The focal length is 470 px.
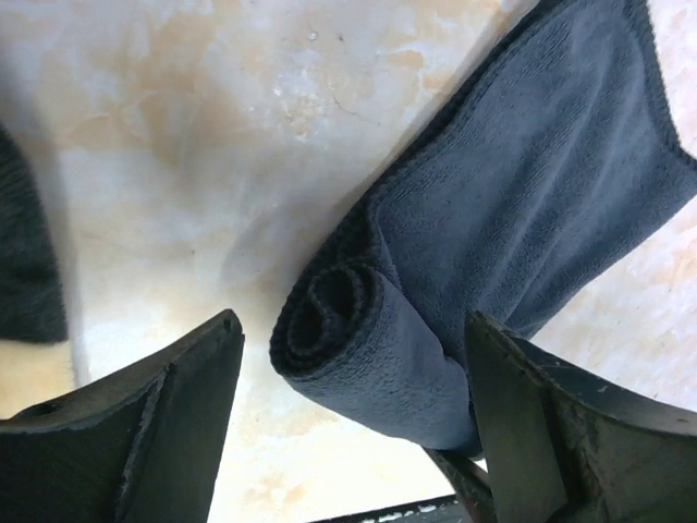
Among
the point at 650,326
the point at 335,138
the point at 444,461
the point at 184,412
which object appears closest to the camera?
the point at 184,412

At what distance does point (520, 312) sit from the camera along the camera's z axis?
253mm

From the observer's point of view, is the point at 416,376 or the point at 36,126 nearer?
the point at 36,126

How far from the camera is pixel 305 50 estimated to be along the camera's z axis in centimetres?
14.7

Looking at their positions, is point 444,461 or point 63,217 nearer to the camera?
point 63,217

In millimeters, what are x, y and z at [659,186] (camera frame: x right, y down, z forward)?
(172, -41, 256)

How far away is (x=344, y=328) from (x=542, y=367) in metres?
0.071

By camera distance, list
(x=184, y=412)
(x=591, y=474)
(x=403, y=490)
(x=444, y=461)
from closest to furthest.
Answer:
(x=591, y=474)
(x=184, y=412)
(x=444, y=461)
(x=403, y=490)

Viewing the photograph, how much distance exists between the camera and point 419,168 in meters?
0.184

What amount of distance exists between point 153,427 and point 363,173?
0.396 feet

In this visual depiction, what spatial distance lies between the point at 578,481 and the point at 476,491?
136 mm

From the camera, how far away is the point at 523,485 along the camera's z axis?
0.322ft

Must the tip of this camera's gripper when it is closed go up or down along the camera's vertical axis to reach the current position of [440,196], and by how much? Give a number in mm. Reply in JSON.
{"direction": "up", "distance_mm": 46}

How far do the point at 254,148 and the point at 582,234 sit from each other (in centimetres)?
18.2

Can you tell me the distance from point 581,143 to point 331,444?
193 millimetres

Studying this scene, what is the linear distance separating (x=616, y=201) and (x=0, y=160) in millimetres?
264

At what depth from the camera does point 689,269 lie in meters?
0.336

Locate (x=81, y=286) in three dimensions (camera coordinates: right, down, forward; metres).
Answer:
(-0.086, 0.008, 0.151)

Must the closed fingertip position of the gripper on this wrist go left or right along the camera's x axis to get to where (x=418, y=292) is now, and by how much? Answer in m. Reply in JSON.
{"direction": "right", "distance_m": 0.030}

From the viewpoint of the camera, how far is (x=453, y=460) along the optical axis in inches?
8.42

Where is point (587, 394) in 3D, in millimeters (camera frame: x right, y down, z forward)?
(42, 24, 82)

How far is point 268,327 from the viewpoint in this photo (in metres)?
0.193

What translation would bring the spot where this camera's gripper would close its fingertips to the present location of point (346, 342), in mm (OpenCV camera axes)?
(-2, 6, 1)

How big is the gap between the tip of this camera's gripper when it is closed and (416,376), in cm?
4.3

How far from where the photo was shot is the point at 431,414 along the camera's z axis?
19.1 cm

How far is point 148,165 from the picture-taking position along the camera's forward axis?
5.63 inches

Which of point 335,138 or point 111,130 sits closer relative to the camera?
point 111,130
